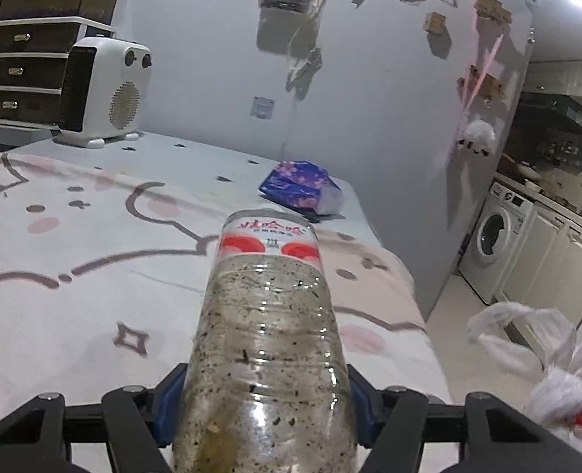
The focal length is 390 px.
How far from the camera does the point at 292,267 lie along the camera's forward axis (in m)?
0.15

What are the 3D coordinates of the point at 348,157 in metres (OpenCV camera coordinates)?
(0.156, -0.216, 1.032)

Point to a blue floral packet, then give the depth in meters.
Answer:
(300, 182), 0.634 meters

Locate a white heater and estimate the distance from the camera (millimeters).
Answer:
[107, 100], 703 millimeters

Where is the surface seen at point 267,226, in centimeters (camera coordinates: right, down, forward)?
(-1.1, -0.5, 18.9)

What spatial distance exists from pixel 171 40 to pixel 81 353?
0.97m

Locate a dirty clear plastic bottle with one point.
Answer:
(266, 345)

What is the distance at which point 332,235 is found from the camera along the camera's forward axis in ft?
1.69

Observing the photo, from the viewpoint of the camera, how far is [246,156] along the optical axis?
0.95m

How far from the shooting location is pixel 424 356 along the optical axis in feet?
1.05

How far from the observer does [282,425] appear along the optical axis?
0.331 feet

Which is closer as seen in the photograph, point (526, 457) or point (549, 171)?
point (526, 457)

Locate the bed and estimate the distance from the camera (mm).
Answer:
(35, 267), 283 mm

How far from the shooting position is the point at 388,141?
1.01 meters

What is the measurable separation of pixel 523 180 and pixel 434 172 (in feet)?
7.14

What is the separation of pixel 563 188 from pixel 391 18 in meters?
2.55

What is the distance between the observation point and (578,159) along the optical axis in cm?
235.4

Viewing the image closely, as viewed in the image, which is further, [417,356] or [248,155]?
[248,155]

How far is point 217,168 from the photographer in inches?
30.81

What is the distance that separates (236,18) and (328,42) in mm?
250

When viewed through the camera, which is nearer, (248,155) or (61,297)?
(61,297)
